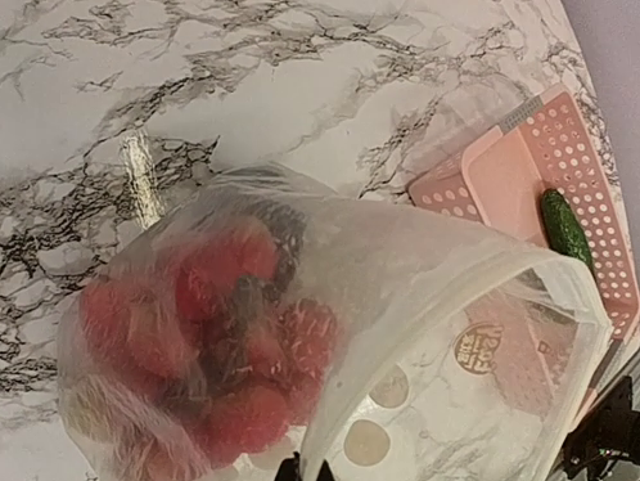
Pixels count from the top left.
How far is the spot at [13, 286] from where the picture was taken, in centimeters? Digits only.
24.1
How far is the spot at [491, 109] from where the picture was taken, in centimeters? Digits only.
44.1
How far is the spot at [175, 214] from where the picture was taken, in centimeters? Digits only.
28.8
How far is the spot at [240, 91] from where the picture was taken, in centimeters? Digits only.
32.0
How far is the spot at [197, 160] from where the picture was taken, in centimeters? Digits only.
30.3
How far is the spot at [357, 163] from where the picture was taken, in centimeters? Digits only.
36.0
